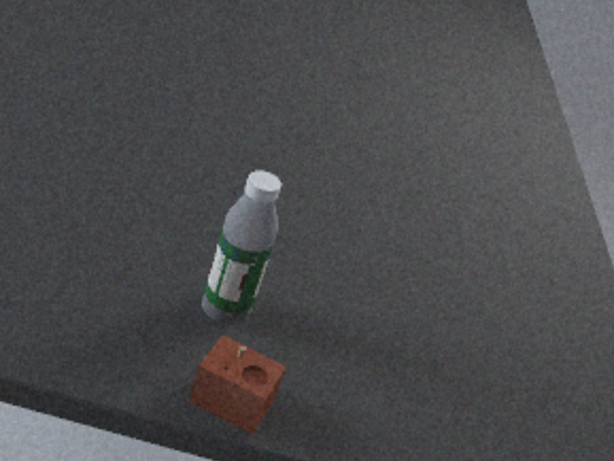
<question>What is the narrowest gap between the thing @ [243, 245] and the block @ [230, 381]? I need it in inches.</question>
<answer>2.5</answer>
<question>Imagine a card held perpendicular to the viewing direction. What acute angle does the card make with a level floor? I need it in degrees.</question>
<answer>56</answer>
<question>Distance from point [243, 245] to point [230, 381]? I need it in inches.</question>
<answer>5.1</answer>
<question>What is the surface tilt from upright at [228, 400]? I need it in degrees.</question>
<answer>0</answer>
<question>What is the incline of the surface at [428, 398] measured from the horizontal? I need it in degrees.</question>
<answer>0</answer>
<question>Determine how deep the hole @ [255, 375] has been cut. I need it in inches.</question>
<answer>0.2</answer>
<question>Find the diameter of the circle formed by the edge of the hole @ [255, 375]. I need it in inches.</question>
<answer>0.9</answer>
